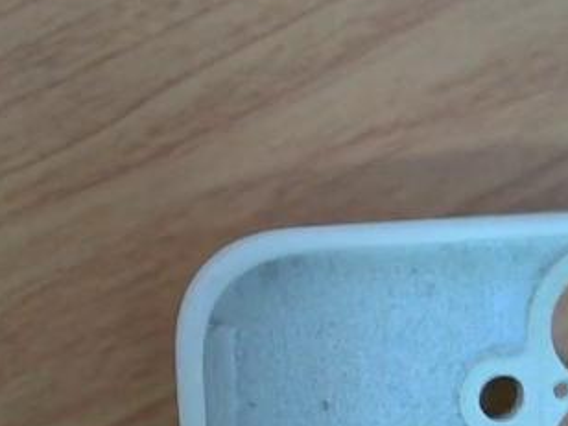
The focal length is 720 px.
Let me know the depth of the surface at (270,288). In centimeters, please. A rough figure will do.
10

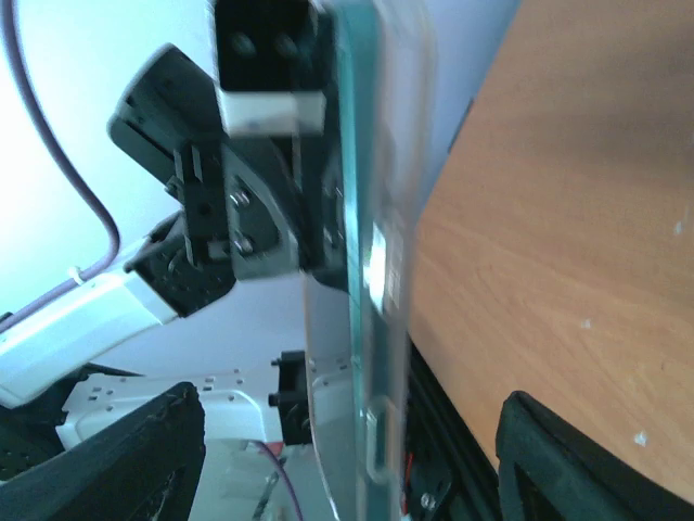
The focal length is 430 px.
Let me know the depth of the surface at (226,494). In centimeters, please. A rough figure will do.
80

